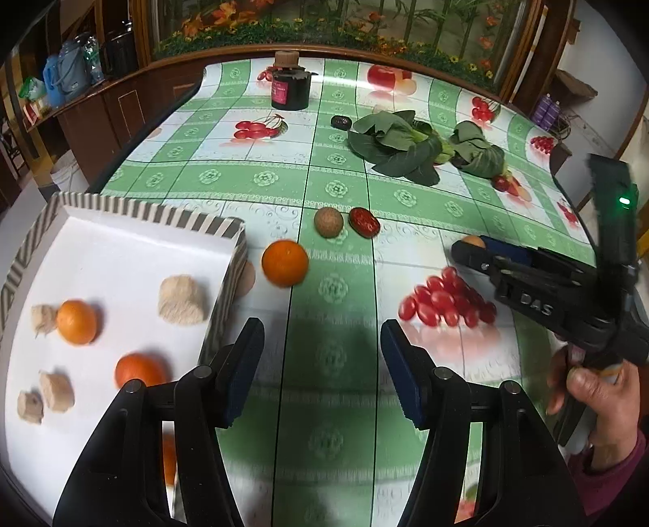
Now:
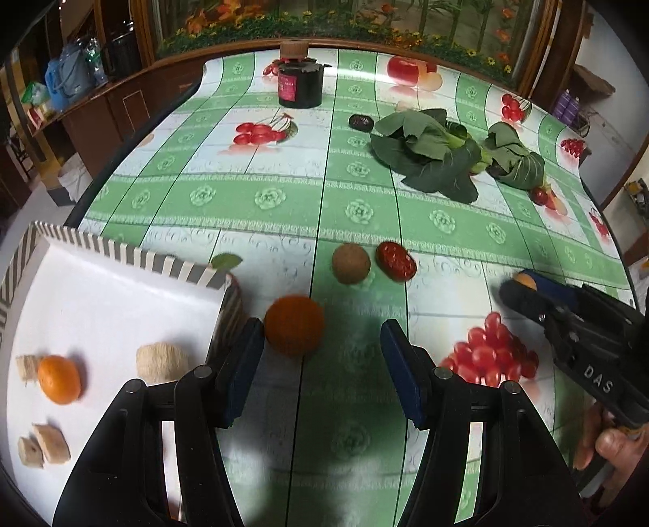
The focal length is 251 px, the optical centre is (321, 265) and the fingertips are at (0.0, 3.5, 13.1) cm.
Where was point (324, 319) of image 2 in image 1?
[309, 261]
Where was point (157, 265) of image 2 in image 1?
[182, 220]
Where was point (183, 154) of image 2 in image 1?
[190, 145]
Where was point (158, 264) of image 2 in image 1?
[184, 219]
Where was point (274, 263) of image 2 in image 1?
[269, 224]
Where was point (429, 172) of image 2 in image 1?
[395, 161]
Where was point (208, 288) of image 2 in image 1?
[223, 238]
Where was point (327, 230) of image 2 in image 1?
[310, 202]
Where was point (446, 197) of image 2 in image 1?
[410, 180]
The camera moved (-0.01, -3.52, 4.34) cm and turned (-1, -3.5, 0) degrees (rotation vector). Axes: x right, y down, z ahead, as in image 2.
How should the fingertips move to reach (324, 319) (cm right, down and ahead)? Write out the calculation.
In image 1: (309, 261)
Lens distortion: small
Corrected for the turn = (309, 261) rotated by (1, 3.5, 0) degrees = (324, 257)
Parallax in y = 257 − 319 = -62 px
Pixels from centre = 257 − 265 = -8 px
Depth = (focal length × move down − pixels from centre × move ahead) ÷ parallax = (251 × (-3.52) − (-8) × 4.34) ÷ (-62) = (-883.52 − (-34.72)) ÷ (-62) = -848.8 ÷ (-62) = 13.7 cm
Right of the camera = (x − centre x) × depth ÷ focal length = (324 − 321) × 13.7 ÷ 251 = 0.2 cm
Down from the camera = (y − centre y) × depth ÷ focal length = (319 − 265) × 13.7 ÷ 251 = 2.9 cm
Offset = (right, down, depth) − fingertips = (0.2, 2.9, 13.7) − (0.0, 3.5, 13.1) = (0.2, -0.6, 0.6) cm
Between the fingers? maybe
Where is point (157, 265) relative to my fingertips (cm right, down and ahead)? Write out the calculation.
In image 1: (182, 220)
Lens distortion: too large to triangulate
Estimated depth ≈ 11.3 cm
Right of the camera ≈ -8.8 cm
Down from the camera ≈ 0.0 cm
Offset = (right, down, depth) − fingertips = (-8.8, 0.0, 11.3) − (0.0, 3.5, 13.1) = (-8.8, -3.5, -1.8) cm
Between the fingers? no
